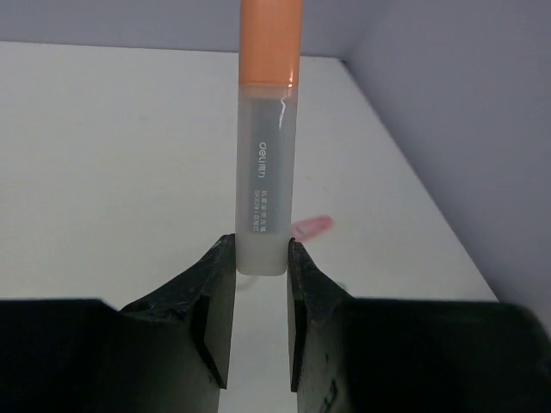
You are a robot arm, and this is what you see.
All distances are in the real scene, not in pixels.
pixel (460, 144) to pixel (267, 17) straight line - 0.694 m
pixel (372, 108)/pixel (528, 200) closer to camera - pixel (528, 200)
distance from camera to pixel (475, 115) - 0.664 m
